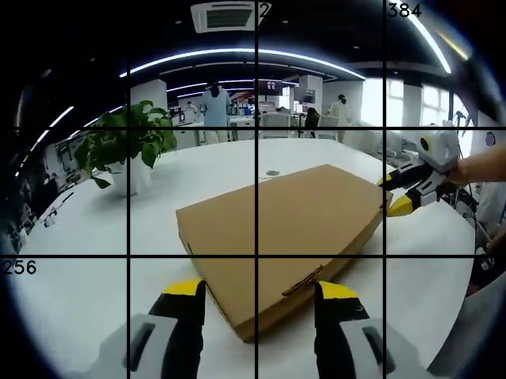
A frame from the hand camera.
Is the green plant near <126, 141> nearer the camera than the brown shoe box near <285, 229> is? Nope
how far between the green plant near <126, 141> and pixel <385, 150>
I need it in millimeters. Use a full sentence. Going straight from the green plant near <126, 141> to pixel <385, 150> covers 3138 mm.
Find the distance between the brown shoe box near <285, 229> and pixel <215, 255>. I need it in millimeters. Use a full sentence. The real-world distance between the brown shoe box near <285, 229> and pixel <215, 255> is approximately 66 mm.
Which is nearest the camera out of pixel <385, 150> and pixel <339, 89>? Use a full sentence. Between pixel <385, 150> and pixel <339, 89>, the one more in the foreground is pixel <385, 150>.
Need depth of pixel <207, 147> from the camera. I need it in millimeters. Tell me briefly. By my estimate, pixel <207, 147> is 854 mm from the camera.
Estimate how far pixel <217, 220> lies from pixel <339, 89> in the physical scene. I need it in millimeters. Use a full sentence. The vector from pixel <339, 89> to pixel <217, 220> has a length of 6497 mm.
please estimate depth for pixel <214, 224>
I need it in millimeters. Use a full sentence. In this image, the depth of pixel <214, 224> is roughly 156 mm.
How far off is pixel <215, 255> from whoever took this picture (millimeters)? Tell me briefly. Pixel <215, 255> lies at roughly 123 mm from the camera.
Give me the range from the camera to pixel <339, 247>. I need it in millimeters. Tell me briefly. Pixel <339, 247> has a depth from the camera of 129 mm.
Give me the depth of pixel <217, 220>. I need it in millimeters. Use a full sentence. From where the picture was taken, pixel <217, 220> is about 159 mm away.
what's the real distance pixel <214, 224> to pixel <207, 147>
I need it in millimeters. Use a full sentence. A straight line from pixel <214, 224> to pixel <207, 147> would be 818 mm long.
